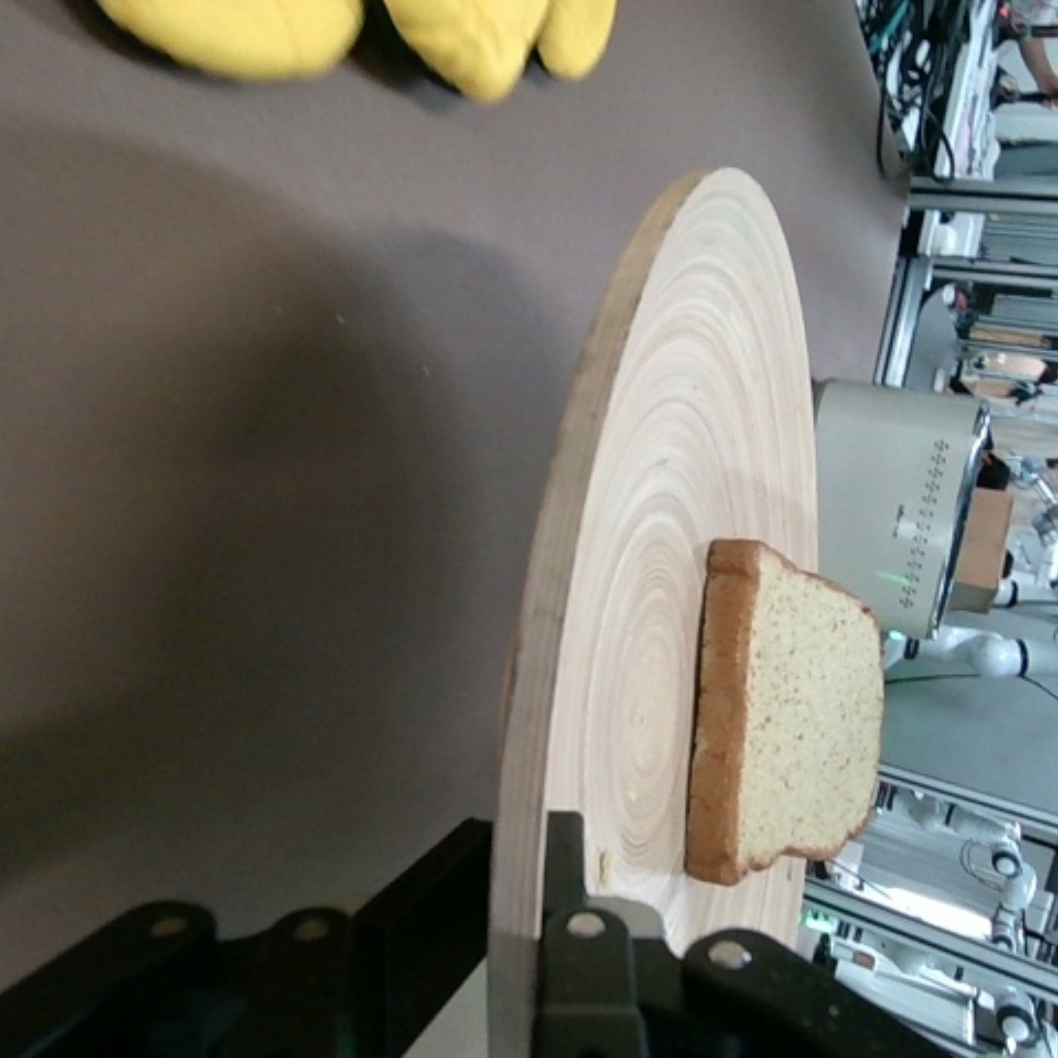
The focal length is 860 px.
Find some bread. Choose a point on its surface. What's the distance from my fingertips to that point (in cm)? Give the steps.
Where the fingertips would meet: at (511, 861), depth: about 16.4 cm
Bread: at (790, 699), depth: about 24.5 cm
Forward = object depth - fingertip depth = 24.5 - 16.4 = 8.1 cm
Right of the fingertips: about 7.5 cm
Down from the fingertips: about -1.6 cm
Distance = sqrt(forward^2 + right^2 + down^2) = sqrt(8.1^2 + 7.5^2 + (-1.6)^2) = 11.2 cm
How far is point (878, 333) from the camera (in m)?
1.338
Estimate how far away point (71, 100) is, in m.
0.170
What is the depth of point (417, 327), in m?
0.286
